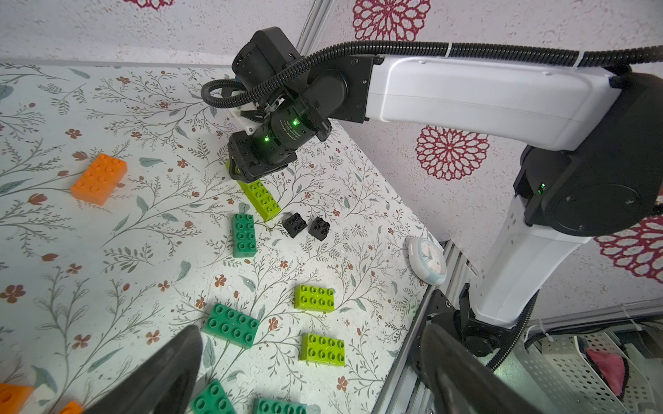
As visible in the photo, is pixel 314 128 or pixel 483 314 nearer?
pixel 314 128

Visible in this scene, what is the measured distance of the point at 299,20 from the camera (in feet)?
2.312

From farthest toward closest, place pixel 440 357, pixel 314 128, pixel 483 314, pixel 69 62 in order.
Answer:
pixel 69 62 → pixel 483 314 → pixel 314 128 → pixel 440 357

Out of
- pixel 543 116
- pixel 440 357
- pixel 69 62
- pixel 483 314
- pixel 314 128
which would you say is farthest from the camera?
pixel 69 62

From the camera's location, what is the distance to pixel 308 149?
59.0 centimetres

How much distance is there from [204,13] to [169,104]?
23.2cm

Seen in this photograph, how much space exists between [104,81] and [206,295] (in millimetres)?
402

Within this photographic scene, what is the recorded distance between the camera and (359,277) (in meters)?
0.460

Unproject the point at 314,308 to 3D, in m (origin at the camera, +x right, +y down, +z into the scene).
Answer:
(-0.002, 0.153, 0.366)

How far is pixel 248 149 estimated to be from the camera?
328 mm

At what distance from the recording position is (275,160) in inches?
13.03

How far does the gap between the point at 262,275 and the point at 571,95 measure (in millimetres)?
392

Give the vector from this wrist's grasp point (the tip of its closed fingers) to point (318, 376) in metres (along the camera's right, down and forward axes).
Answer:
(0.004, 0.180, 0.237)

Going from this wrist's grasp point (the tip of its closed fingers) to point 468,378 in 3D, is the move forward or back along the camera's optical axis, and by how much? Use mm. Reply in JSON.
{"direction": "back", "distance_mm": 28}

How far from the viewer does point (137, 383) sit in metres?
0.065

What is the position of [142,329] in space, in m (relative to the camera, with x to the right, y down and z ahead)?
(-0.200, 0.135, 0.268)

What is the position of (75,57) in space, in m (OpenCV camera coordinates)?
(-0.436, -0.252, 0.421)

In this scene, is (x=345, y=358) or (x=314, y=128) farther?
(x=345, y=358)

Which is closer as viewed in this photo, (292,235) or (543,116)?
(543,116)

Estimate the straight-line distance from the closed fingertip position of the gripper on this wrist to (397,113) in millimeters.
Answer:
218

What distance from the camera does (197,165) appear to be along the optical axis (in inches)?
16.18

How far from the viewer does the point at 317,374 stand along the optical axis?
1.094 ft

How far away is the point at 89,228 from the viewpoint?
0.293m

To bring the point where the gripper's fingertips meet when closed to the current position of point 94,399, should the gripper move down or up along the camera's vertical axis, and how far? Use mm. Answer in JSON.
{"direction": "down", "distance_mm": 129}

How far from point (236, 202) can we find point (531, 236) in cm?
41.7

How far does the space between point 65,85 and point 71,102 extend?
0.038 m

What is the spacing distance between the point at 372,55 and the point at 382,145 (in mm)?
541
